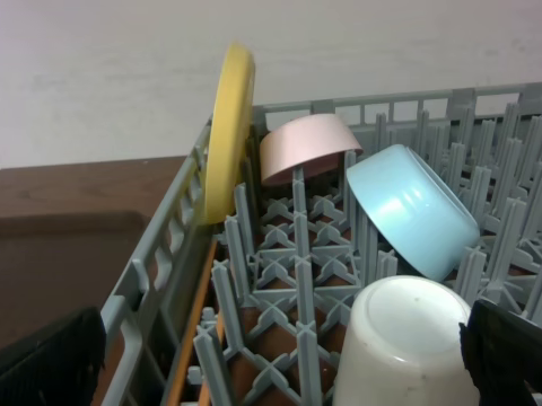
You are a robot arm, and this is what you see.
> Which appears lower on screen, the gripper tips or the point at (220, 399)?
The point at (220, 399) is lower in the 2D image.
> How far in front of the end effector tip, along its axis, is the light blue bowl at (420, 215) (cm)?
The axial distance from the jaws to the light blue bowl is 16.0 cm.
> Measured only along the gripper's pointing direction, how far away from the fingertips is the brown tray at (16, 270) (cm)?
Along where the gripper points, the separation between its tips and the brown tray is 25.6 cm.
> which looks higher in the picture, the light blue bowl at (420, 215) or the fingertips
The light blue bowl at (420, 215) is higher in the picture.
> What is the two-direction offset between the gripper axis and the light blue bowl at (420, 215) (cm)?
To center the light blue bowl at (420, 215) on the tool axis, the gripper moves 10.0 cm to the right and 4.6 cm down.
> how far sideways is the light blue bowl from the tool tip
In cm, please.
With respect to the gripper tips, the lateral displacement of the light blue bowl is 10.0 cm to the right.
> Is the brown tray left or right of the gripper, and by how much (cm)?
The horizontal offset in the image from the tool tip to the brown tray is 28.7 cm to the left.
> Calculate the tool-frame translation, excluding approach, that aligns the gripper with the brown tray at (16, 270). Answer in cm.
The in-plane displacement from the gripper axis to the brown tray at (16, 270) amounts to 28.7 cm to the left and 16.2 cm down.
